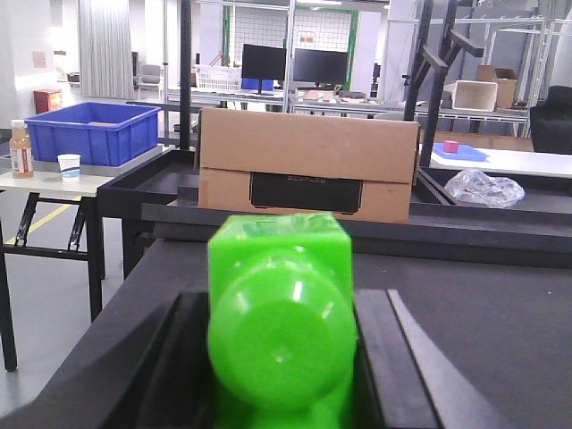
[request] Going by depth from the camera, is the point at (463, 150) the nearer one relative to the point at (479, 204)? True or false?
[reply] false
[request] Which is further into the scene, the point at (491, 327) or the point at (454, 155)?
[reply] the point at (454, 155)
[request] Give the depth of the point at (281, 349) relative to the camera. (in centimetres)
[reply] 8 cm
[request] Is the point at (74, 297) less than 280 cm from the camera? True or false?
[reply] true
